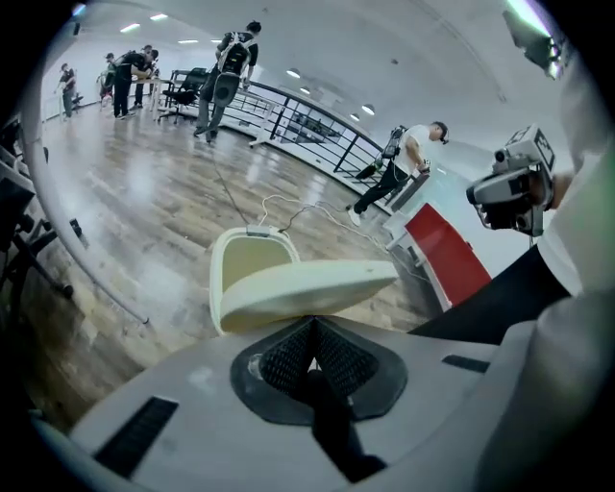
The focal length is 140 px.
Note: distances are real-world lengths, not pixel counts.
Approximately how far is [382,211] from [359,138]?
1636 millimetres

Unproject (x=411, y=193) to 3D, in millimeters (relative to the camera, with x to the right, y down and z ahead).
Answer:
(2245, -1175, 2766)

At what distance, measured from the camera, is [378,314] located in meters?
1.001

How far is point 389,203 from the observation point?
122.24 inches

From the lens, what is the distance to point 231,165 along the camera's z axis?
1.327 meters

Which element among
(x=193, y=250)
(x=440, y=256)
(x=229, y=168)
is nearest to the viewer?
(x=193, y=250)

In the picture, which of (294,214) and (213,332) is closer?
(213,332)

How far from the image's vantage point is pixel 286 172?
1867 mm

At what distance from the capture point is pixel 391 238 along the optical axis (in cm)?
221.1

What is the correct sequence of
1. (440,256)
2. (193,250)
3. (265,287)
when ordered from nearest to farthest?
(265,287) → (193,250) → (440,256)

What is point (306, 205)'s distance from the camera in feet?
4.945

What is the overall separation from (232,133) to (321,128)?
1.684m

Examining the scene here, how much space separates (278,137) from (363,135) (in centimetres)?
161.1

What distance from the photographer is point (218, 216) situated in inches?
33.52

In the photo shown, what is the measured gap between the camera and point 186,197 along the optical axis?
2.631 feet

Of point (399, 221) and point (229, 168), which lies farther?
point (399, 221)

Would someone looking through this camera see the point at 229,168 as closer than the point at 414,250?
Yes

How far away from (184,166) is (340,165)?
2.629 metres

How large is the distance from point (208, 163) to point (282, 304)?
169.9 cm

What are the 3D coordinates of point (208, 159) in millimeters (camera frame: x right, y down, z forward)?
(-1083, -922, 1213)

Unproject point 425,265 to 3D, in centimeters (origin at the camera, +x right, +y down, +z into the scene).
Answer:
(188.0, 32.0, 203.0)

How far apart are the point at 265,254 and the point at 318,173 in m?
2.520

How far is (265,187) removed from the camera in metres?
1.352
